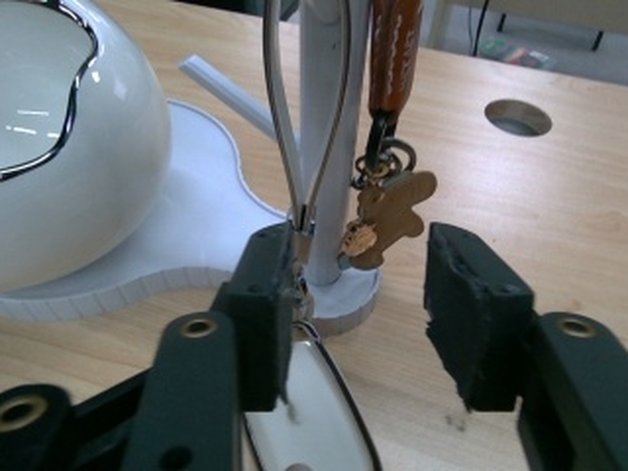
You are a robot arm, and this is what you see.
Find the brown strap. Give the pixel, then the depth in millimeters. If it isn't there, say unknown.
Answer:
<393, 53>, 116 mm
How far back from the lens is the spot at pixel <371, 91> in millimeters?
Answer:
about 127 mm
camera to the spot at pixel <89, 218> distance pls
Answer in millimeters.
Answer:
about 160 mm
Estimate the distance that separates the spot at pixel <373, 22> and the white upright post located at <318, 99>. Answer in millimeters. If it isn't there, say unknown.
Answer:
about 26 mm
